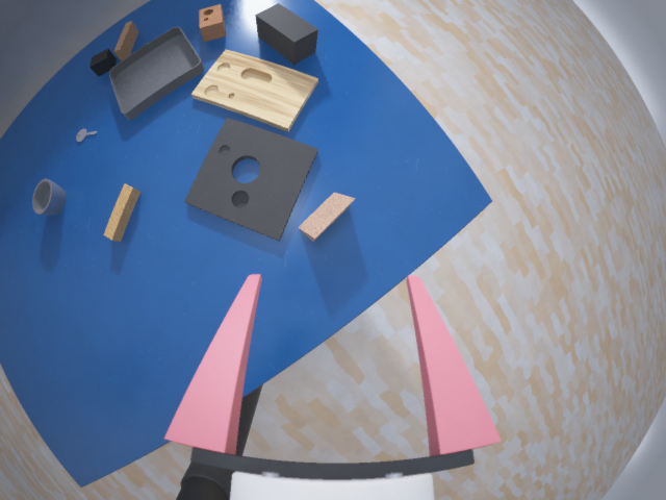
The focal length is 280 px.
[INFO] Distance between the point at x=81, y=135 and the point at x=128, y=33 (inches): 8.9
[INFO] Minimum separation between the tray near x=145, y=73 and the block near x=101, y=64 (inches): 1.0
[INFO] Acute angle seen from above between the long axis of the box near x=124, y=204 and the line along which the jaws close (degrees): 68
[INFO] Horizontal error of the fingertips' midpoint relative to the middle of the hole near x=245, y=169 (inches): 6.7
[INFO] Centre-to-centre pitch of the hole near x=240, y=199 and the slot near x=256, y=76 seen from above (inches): 8.2
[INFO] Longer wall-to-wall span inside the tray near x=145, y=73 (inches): 6.2
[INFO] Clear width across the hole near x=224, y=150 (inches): 0.7
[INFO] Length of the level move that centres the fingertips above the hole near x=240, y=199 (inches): 5.5
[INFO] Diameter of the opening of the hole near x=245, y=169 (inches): 1.6
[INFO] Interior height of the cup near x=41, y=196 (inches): 1.6
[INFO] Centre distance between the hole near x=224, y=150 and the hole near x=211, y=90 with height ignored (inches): 4.5
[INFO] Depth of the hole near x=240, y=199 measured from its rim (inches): 0.3
